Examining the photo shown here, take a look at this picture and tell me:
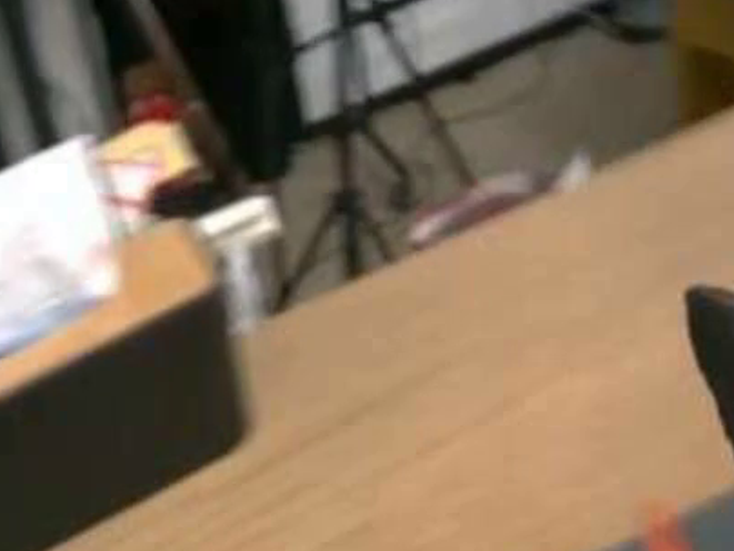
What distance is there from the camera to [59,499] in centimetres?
46.1

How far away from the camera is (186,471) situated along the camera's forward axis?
0.488m

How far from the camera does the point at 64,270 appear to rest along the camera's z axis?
0.472 metres

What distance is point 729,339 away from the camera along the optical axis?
0.116 metres

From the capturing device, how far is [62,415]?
45.0 centimetres

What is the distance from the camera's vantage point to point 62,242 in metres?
0.473

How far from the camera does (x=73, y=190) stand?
47.7cm

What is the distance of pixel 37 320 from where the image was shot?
0.471 m

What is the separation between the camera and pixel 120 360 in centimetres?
45.4
